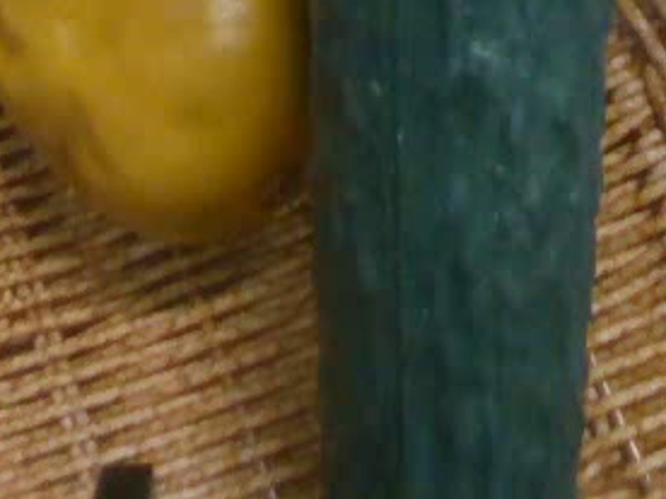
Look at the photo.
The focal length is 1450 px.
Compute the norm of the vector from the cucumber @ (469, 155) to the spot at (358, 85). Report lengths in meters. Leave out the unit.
0.018
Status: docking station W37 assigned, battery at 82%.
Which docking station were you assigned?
Docking station W37.
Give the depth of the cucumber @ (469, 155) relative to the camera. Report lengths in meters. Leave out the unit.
0.183
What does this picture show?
It shows a close-up of what looks like a cucumber beside a shiny yellow object on woven wicker.
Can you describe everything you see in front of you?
A long dark green vegetable that looks like a cucumber runs from the top to the bottom of the view, with a shiny rounded yellow object to its upper left. Both rest on a tan woven wicker surface. A small dark shape pokes in at the bottom edge, toward the left.
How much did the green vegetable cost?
I can't tell its price from the photo.
